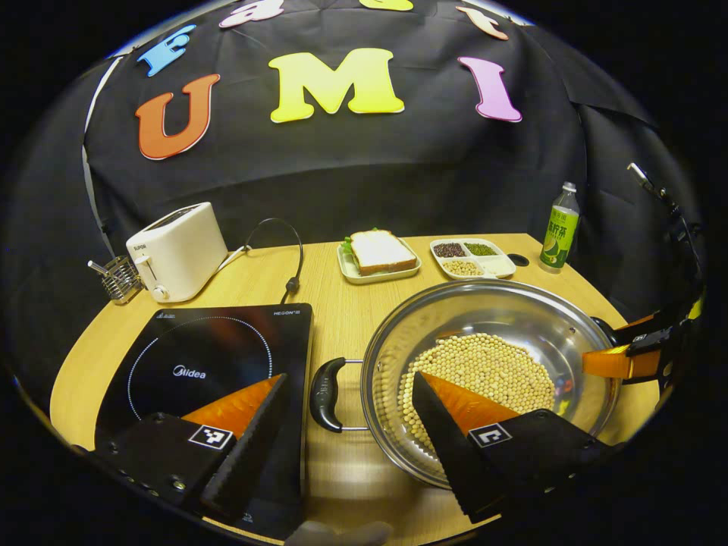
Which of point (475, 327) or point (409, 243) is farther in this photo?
point (409, 243)

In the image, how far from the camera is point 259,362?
0.208 meters

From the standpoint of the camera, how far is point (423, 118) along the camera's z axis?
1.626 feet

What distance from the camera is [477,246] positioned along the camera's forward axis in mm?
454

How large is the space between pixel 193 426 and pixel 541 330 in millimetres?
324

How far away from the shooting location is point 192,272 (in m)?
0.380

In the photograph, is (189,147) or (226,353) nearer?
(226,353)

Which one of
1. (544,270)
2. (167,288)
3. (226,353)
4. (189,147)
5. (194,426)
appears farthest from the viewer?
(189,147)

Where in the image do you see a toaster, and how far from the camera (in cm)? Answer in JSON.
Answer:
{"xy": [179, 250], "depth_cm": 33.9}

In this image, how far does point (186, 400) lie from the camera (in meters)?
0.151

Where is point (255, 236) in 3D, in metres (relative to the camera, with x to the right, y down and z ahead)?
(-0.296, -0.116, 0.613)

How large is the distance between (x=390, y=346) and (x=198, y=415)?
16.3 cm

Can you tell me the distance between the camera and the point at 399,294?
0.373 m

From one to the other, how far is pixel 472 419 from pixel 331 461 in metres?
0.143

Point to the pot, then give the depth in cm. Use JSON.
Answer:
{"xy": [524, 318], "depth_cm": 23.9}

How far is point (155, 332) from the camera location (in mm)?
229

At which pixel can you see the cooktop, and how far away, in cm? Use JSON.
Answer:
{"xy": [205, 364], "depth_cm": 19.6}

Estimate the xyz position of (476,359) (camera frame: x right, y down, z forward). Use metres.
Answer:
(0.121, 0.104, 0.223)

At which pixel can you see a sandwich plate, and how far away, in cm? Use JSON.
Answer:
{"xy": [378, 262], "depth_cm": 40.1}

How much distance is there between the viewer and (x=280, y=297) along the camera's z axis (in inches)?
15.15

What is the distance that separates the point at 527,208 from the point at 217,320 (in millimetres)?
861
